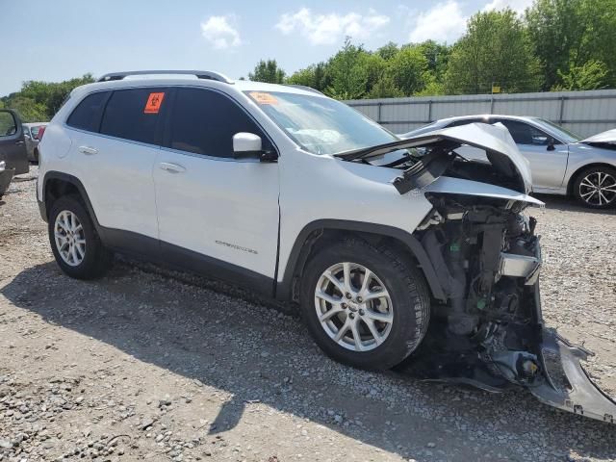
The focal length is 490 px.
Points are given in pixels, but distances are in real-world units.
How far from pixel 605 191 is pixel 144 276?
7.97 m

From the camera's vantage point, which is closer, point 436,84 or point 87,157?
point 87,157

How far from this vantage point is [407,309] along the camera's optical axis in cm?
295

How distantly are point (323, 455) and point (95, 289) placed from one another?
10.3ft

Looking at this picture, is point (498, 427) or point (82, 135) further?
point (82, 135)

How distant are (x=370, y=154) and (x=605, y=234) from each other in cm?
526

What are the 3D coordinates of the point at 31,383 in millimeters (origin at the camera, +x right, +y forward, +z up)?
(-1776, 3162, -979)

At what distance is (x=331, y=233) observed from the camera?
3.32 meters

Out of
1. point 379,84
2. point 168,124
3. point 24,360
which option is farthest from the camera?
point 379,84

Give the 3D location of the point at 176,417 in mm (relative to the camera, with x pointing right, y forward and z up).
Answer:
(-749, 2807, -1061)

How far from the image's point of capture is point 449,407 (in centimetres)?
293

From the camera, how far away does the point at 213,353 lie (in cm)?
354

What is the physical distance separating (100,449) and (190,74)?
292cm

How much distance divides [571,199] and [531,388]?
27.5 feet

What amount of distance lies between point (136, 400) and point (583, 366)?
2984mm

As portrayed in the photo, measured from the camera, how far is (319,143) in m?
3.57

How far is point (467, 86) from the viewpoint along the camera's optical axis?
4291 centimetres

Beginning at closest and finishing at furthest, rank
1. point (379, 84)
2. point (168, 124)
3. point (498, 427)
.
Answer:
point (498, 427) → point (168, 124) → point (379, 84)

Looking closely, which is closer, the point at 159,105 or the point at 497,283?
the point at 497,283

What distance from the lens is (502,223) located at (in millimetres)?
2891

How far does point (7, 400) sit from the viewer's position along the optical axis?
297 cm

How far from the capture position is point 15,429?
8.90ft

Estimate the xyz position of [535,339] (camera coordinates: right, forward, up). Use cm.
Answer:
(148, 321, -71)
